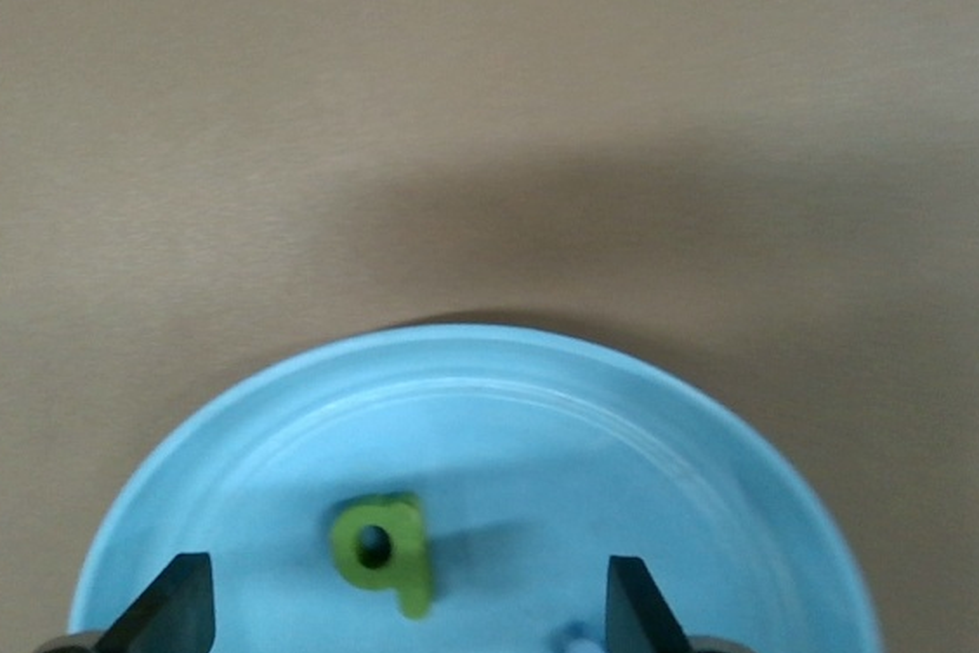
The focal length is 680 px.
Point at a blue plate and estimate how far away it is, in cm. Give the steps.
Position in the image: (552, 454)
Opposite edges: (96, 536), (841, 536)
Size in pixels = 841 - 96 = 745 px
True size ≈ 17.4 cm
Depth = focal length * true size / size in pixels = 680 * 17.4 / 745 = 15.9 cm
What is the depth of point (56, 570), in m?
0.193
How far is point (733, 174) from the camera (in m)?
0.166
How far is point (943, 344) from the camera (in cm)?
17.0
